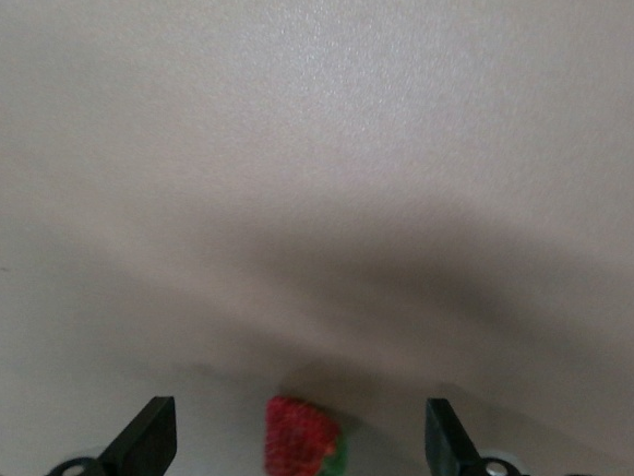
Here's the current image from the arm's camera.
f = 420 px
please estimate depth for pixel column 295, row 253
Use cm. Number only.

16.4

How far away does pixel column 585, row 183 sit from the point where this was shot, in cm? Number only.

14.5

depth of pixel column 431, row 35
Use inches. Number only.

5.7

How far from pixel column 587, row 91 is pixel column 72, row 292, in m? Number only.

0.212

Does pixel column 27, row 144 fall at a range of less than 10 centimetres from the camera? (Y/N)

N

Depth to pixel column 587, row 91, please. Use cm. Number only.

14.0

